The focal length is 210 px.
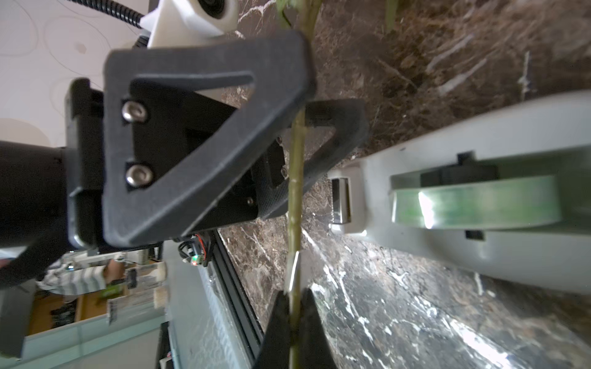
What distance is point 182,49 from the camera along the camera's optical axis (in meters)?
0.066

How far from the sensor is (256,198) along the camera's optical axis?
13.2 centimetres

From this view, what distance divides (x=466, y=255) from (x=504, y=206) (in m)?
0.027

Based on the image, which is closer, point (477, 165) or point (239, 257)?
point (477, 165)

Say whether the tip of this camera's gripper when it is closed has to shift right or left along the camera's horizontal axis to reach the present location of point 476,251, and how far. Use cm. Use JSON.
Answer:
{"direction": "right", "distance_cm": 6.8}

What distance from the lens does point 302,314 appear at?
0.077m

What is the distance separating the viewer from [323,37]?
19.2 centimetres

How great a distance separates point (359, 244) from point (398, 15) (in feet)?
0.504

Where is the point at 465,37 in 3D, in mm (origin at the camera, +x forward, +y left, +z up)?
(113, -94, 75)

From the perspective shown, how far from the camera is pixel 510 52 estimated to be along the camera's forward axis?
0.100m

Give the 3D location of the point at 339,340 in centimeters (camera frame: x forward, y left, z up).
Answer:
(17.4, -3.8, -12.4)

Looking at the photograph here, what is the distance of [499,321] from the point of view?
0.335ft

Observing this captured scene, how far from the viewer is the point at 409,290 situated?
0.134m

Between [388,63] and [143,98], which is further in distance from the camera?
[388,63]

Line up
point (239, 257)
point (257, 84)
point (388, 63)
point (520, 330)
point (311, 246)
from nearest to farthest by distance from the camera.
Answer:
1. point (257, 84)
2. point (520, 330)
3. point (388, 63)
4. point (311, 246)
5. point (239, 257)

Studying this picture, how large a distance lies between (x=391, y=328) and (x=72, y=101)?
206 millimetres

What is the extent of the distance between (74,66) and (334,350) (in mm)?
705

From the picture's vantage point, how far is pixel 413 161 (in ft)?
0.322

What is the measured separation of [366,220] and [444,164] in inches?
2.09

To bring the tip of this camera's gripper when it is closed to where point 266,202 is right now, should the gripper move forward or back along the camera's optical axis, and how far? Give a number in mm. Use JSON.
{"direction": "forward", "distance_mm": 32}

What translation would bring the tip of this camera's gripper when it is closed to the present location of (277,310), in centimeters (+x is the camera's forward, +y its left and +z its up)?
(-1.6, 0.7, 0.5)

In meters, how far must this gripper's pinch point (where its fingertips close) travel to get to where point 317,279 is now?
0.106

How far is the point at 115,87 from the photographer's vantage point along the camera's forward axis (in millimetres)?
73

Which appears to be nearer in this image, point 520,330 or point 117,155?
point 117,155

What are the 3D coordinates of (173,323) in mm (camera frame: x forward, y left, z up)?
(635, 371, -403)

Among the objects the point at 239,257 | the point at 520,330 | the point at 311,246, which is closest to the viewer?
the point at 520,330

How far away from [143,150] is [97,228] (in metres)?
0.035
